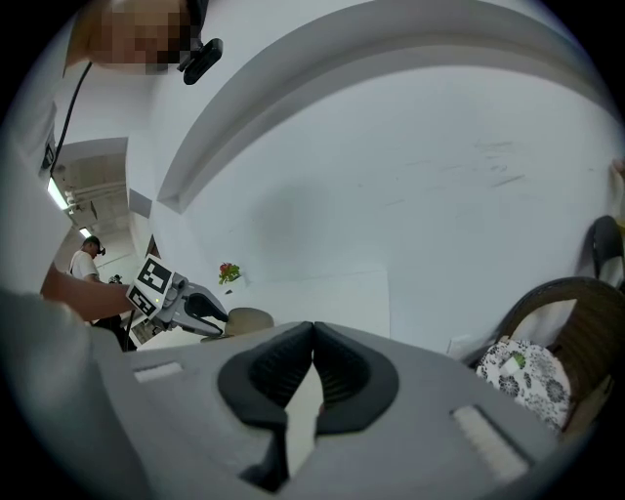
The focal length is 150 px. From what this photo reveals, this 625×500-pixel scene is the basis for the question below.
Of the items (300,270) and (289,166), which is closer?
(289,166)

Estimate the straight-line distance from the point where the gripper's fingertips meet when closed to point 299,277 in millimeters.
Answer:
489

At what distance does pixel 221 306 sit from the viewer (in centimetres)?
28.3

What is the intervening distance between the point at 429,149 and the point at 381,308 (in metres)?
0.424

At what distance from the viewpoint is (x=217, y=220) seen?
712 millimetres

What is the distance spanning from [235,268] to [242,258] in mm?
63

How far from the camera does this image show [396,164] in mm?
336

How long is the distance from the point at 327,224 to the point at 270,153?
13.20 inches

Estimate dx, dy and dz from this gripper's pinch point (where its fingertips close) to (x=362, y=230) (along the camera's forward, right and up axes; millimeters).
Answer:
(326, 157, 108)

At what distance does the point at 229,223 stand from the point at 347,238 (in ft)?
1.904

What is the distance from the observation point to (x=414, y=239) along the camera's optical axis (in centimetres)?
37.7

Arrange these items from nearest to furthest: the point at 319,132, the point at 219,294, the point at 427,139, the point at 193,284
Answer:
the point at 193,284 < the point at 427,139 < the point at 319,132 < the point at 219,294

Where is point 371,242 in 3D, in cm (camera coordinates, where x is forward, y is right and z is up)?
(43.2, 17.7, 1.9)

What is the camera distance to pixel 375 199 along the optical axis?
1.280ft

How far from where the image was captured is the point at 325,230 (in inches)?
18.99

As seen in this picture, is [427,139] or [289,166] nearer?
[427,139]

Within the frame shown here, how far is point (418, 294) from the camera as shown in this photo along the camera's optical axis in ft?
1.367

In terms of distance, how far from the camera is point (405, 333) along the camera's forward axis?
47.4 cm

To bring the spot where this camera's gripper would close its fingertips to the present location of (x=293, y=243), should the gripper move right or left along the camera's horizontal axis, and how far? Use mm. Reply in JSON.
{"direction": "left", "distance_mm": 69}

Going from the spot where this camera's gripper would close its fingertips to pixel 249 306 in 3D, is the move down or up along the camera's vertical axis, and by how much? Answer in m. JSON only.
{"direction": "down", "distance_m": 0.156}

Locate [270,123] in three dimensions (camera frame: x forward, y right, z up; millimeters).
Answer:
(435, -161, 463)

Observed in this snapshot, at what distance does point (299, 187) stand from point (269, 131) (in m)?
0.259

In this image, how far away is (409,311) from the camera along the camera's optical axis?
0.444 meters

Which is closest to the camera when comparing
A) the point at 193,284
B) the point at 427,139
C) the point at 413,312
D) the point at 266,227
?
the point at 193,284

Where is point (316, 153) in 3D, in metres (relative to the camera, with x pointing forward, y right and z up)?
(0.413, 0.011, 0.298)

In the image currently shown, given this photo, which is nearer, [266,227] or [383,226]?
[383,226]

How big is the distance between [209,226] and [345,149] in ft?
2.696
